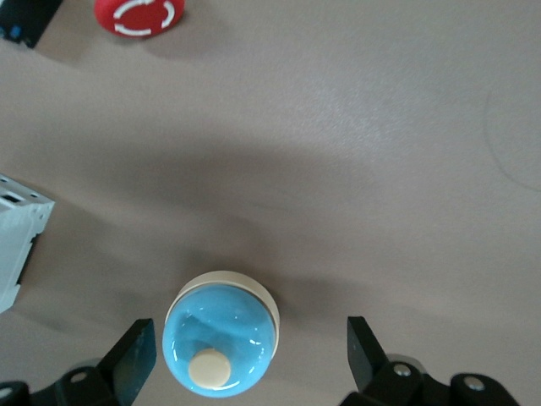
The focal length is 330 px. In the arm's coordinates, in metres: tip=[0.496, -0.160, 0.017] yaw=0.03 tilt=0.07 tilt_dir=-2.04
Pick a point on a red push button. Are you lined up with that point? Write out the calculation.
Red push button: pixel (133, 19)
Going straight down, the gripper lands at: (250, 323)
Gap right in the picture ≈ -0.048 m
Gap up in the picture ≈ 0.142 m
Picture right, in the arm's axes = (cos(yaw), sin(yaw)) = (cos(0.03), sin(0.03)) = (1.000, 0.030)
Picture up, in the arm's axes = (-sin(yaw), cos(yaw)) = (-0.030, 1.000)
Move = gap right × picture right + gap up × picture up = -0.048 × (1.000, 0.030) + 0.142 × (-0.030, 1.000) = (-0.052, 0.141) m
Target = tip + move = (0.496, -0.160) + (-0.052, 0.141) = (0.444, -0.019) m
Length of the move = √((-0.052)² + 0.141²) = 0.150 m
Lined up (within 0.02 m)? 0.150 ≥ 0.02, so no
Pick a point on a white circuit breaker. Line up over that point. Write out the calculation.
White circuit breaker: pixel (25, 209)
Going straight down, the gripper lands at: (250, 323)
Gap right in the picture ≈ -0.109 m
Gap up in the picture ≈ 0.058 m
Picture right, in the arm's axes = (cos(yaw), sin(yaw)) = (cos(0.03), sin(0.03)) = (1.000, 0.030)
Picture up, in the arm's axes = (-sin(yaw), cos(yaw)) = (-0.030, 1.000)
Move = gap right × picture right + gap up × picture up = -0.109 × (1.000, 0.030) + 0.058 × (-0.030, 1.000) = (-0.111, 0.055) m
Target = tip + move = (0.496, -0.160) + (-0.111, 0.055) = (0.385, -0.105) m
Length of the move = √((-0.111)² + 0.055²) = 0.124 m
Lined up before the move (within 0.02 m)? 0.124 ≥ 0.02, so no
